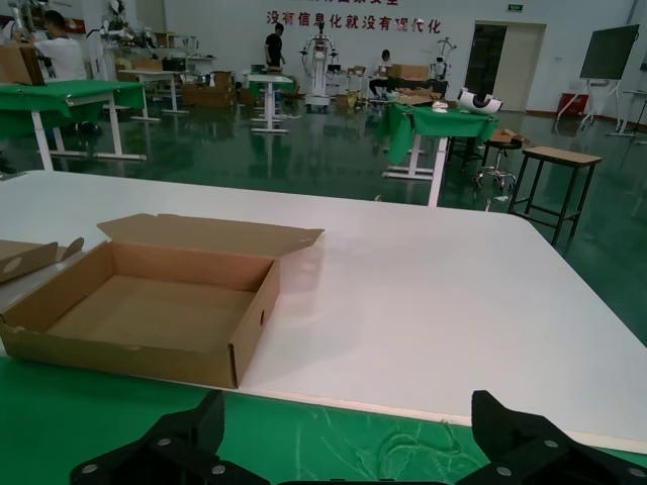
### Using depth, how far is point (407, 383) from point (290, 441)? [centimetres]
approx. 14 cm

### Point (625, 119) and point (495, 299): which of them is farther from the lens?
point (625, 119)

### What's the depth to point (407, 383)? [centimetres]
approx. 41 cm

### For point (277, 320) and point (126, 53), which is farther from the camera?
point (126, 53)

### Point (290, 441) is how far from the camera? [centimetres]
approx. 34 cm

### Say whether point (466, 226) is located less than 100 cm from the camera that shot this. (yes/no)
yes

